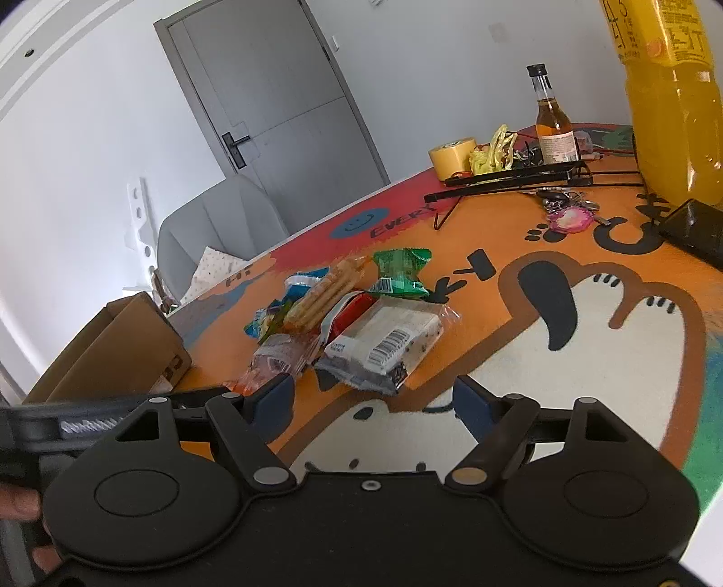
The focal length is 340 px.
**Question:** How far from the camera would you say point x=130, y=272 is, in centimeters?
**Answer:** 171.2 centimeters.

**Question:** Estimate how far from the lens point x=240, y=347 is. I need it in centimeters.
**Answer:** Approximately 33.2 centimeters.

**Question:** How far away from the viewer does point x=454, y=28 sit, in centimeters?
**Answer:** The camera is 74.5 centimeters from point x=454, y=28.

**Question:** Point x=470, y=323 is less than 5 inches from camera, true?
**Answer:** No

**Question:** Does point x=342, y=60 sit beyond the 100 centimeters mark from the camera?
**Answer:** Yes

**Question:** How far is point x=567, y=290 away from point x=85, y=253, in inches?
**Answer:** Somewhere around 94.0 inches.

